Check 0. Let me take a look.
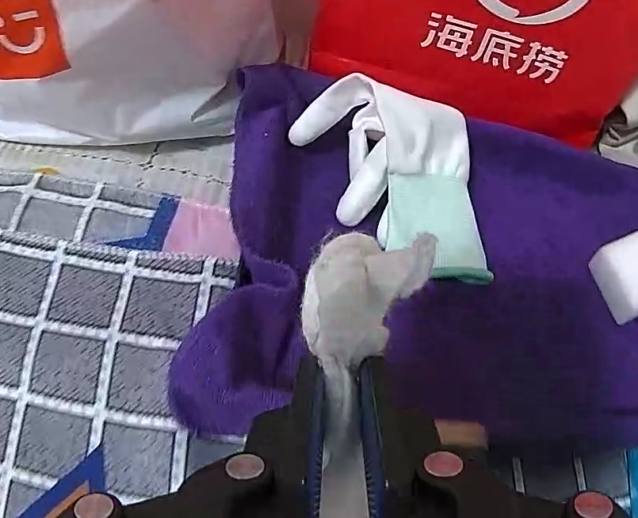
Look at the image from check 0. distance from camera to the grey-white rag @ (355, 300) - 0.122 metres.
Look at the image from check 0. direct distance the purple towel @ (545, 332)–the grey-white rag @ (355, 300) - 0.199 metres.
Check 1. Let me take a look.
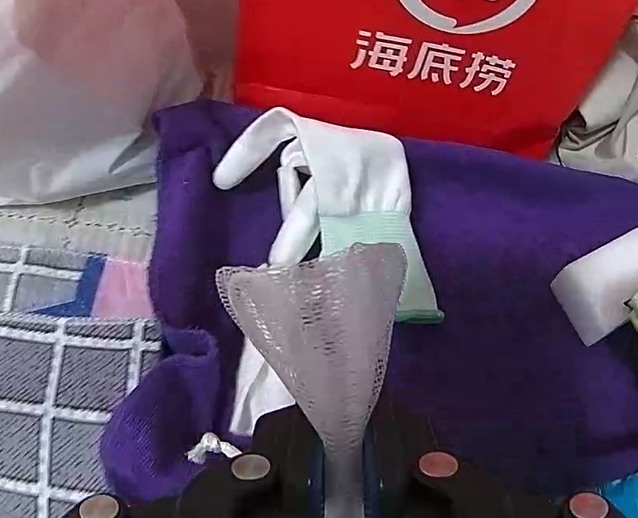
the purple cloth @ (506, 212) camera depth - 0.319 metres.
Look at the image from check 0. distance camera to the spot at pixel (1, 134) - 0.265 metres.
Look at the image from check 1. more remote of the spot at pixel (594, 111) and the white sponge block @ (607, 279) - The spot at pixel (594, 111).
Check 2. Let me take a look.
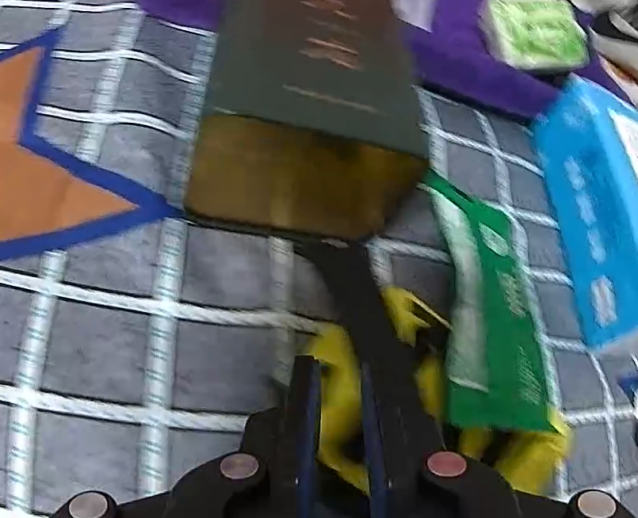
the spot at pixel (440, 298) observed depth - 0.208 metres.
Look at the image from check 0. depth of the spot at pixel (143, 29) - 0.198 metres.
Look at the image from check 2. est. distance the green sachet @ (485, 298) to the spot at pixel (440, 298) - 0.023 metres.
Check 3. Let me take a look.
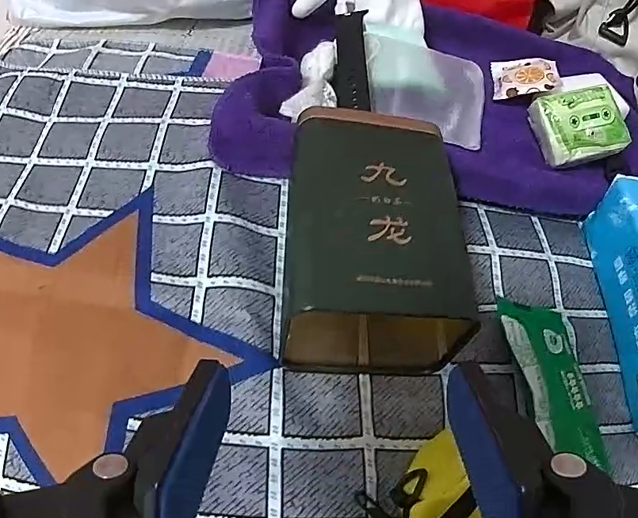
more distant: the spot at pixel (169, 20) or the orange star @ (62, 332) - The spot at pixel (169, 20).
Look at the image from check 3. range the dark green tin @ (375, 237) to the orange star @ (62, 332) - 0.158 metres.
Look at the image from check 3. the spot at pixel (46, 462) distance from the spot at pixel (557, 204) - 0.330 metres.
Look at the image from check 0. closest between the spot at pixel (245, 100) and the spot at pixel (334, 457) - The spot at pixel (334, 457).
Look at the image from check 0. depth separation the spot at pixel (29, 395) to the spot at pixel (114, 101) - 0.037 metres.
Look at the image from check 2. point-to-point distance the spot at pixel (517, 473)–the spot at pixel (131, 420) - 0.136 metres.
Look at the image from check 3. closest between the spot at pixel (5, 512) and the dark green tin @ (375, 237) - The spot at pixel (5, 512).
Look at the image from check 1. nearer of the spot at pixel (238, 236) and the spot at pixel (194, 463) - The spot at pixel (194, 463).
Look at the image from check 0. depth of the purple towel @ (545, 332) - 0.271 metres.
